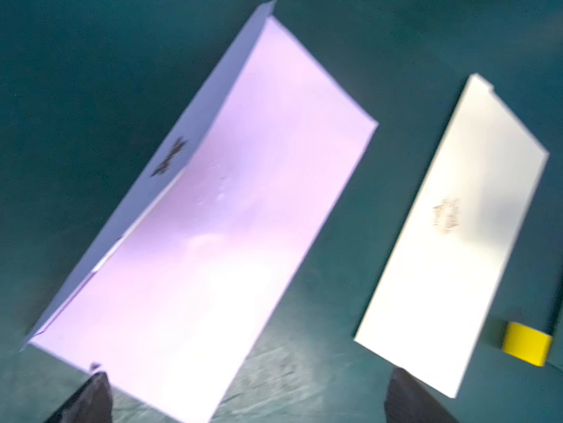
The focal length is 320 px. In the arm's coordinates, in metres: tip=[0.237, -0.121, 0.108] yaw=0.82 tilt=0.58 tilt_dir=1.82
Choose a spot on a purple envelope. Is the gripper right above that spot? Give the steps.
Purple envelope: at (161, 308)
Going straight down, the gripper lands at: (194, 281)
Offset right in the image ≈ -0.018 m
Offset up in the image ≈ -0.013 m
Image right, in the arm's axes = (cos(yaw), sin(yaw)) = (cos(0.82), sin(0.82)) = (0.682, 0.731)
Image up, in the arm's axes = (-sin(yaw), cos(yaw)) = (-0.731, 0.682)
Move = offset right × image right + offset up × image up = -0.018 × (0.682, 0.731) + (-0.013) × (-0.731, 0.682) = (-0.003, -0.022) m
Goal = tip + move = (0.237, -0.121) + (-0.003, -0.022) = (0.234, -0.143) m
Length of the move = √((-0.003)² + (-0.022)²) = 0.022 m
Lined up (within 0.02 m)? 0.022 ≥ 0.02, so no
